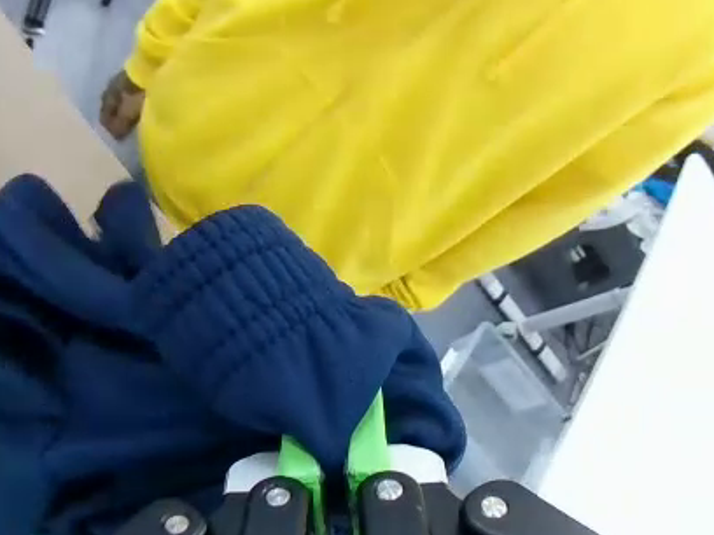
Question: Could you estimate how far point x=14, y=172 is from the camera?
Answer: about 58.3 centimeters

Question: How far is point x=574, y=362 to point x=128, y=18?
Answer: about 195.5 centimeters

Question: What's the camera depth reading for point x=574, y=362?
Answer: about 228.8 centimeters

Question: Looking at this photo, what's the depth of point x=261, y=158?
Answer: about 65.7 centimeters

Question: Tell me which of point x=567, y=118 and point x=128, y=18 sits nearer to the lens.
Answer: point x=567, y=118

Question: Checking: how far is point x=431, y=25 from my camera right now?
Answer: about 52.3 centimeters

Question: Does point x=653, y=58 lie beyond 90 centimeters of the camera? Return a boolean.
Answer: false

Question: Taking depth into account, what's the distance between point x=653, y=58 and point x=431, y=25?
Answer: about 19.1 centimeters

